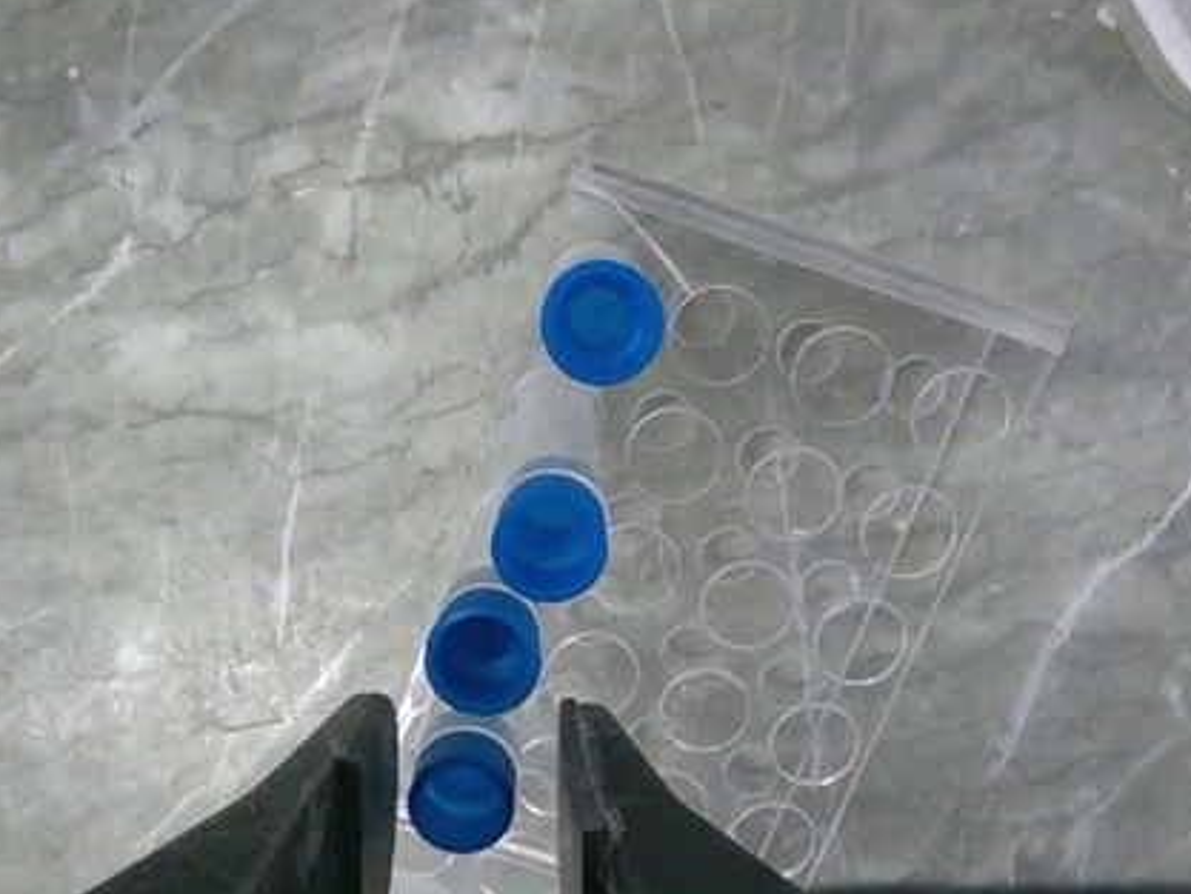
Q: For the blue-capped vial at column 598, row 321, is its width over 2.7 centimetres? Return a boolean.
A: false
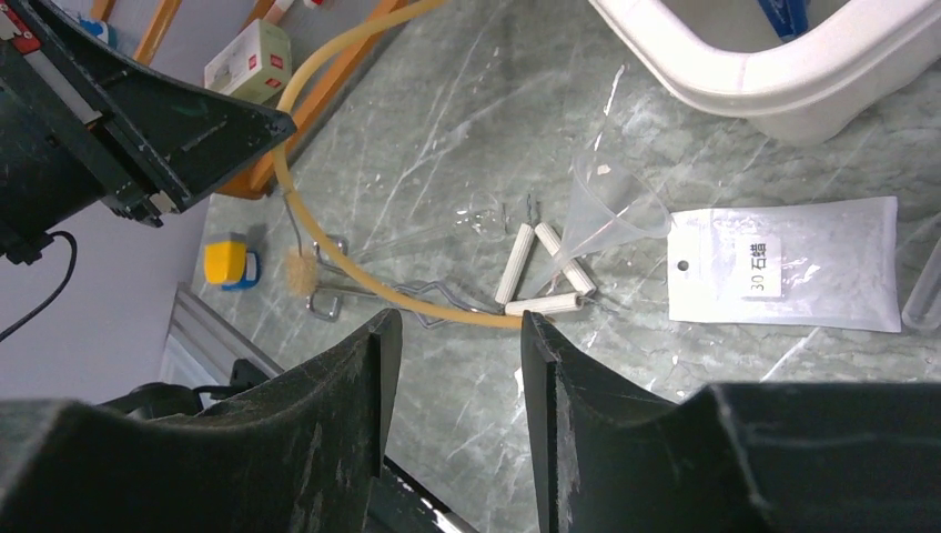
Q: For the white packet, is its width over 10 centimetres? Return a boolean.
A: false
